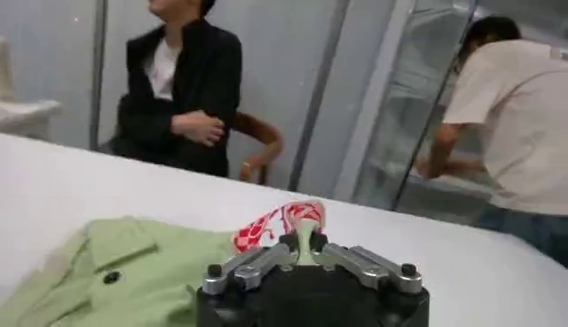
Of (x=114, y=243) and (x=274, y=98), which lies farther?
(x=274, y=98)

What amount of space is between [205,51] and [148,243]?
0.803m

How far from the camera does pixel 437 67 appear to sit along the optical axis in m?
1.163

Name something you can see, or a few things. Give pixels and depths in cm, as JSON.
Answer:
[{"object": "dark button", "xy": [111, 278], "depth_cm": 29.0}]

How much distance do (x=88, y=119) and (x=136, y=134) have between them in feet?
3.475

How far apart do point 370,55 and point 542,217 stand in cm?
127.1

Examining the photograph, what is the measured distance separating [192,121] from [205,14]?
460 millimetres

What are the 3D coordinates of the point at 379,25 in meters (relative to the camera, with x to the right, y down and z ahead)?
(0.559, -0.838, 1.723)

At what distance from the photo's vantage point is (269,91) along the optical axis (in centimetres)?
178.4

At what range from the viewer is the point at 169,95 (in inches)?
40.79

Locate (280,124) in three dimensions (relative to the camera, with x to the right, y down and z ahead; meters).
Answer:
(-0.031, -0.267, 1.856)

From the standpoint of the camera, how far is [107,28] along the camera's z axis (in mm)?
1585

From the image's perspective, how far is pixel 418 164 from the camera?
4.008ft

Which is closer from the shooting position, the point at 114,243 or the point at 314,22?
the point at 114,243

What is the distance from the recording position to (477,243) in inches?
24.91

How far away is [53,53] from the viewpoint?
5.236 ft

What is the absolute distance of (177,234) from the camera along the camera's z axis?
0.373 metres

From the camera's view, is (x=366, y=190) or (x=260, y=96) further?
(x=260, y=96)
